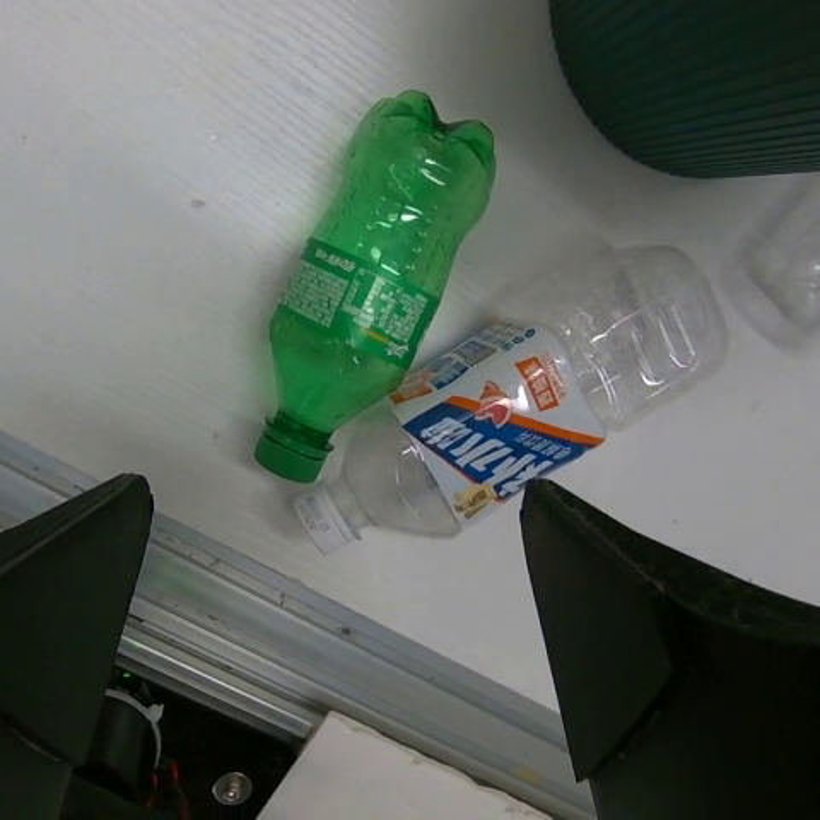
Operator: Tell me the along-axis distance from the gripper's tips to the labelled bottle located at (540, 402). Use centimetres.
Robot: 9.3 centimetres
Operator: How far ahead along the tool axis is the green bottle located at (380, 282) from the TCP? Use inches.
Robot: 4.6 inches
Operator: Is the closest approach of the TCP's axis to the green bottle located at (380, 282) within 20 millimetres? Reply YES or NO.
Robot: NO
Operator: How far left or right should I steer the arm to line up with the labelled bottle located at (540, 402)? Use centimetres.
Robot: 7.9 centimetres to the right
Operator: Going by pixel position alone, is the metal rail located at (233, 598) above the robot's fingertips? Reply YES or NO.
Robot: NO
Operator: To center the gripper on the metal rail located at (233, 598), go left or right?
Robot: left
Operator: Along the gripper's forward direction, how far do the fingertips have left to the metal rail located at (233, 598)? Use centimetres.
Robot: 6.3 centimetres
